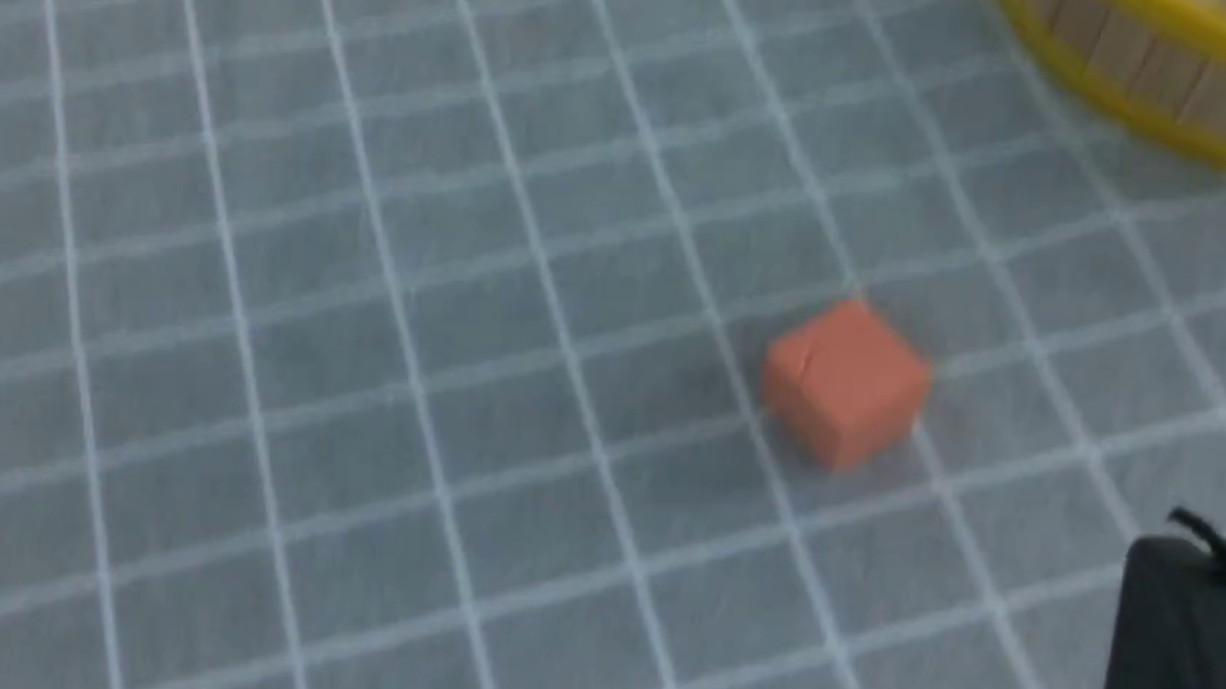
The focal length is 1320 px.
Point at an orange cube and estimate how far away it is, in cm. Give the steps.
Position in the image: (844, 383)
Opposite edges: (795, 433), (897, 331)
Apparent size = √((897 − 795)² + (433 − 331)²) = 144 px
Physical size ≈ 4.3 cm
Depth = focal length × physical size ÷ apparent size = 1320 × 4.3 ÷ 144 = 39.4 cm
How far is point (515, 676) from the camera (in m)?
0.367
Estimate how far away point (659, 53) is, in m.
0.487
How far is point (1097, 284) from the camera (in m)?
0.442
